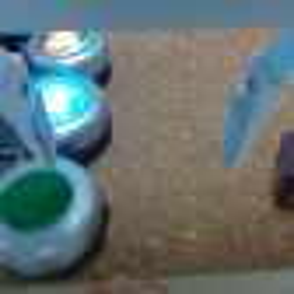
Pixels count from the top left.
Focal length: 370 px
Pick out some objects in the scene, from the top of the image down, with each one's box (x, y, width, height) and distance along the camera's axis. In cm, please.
- blue light button: [35, 74, 53, 52], 26.0 cm
- green push button: [0, 168, 74, 63], 21.2 cm

